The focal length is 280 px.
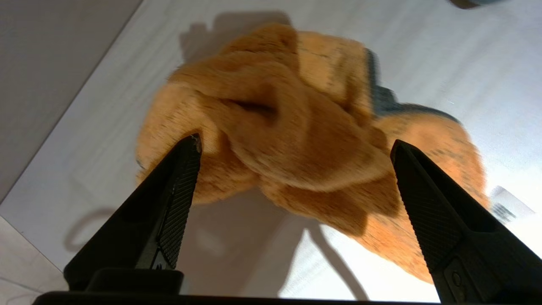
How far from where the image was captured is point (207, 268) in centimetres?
20.0

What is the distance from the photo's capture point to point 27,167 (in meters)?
0.209

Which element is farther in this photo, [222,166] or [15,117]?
[15,117]

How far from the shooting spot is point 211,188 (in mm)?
136

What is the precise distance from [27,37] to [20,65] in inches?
0.73

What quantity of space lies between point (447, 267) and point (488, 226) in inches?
0.65

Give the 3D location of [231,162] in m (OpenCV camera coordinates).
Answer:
(-0.019, 0.003, 0.130)

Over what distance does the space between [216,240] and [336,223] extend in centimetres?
8.8

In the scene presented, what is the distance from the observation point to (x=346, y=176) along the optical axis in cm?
12.1

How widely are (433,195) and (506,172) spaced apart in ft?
0.388

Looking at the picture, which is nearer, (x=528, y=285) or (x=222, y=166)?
(x=528, y=285)

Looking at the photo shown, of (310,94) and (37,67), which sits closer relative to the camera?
(310,94)

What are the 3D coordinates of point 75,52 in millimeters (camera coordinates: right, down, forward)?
(-128, -67, 179)

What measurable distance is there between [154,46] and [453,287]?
0.201 m

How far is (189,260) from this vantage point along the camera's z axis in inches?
7.94

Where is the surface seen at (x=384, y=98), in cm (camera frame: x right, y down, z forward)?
(6.7, -3.4, 16.3)

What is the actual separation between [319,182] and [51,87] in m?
0.190

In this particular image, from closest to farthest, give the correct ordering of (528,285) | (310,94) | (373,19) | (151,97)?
1. (528,285)
2. (310,94)
3. (373,19)
4. (151,97)

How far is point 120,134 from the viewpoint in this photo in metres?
0.196

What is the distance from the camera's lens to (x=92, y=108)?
0.195 meters

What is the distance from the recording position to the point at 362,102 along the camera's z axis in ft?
0.492

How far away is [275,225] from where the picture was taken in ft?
0.619

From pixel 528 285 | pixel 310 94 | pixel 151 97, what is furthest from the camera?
pixel 151 97
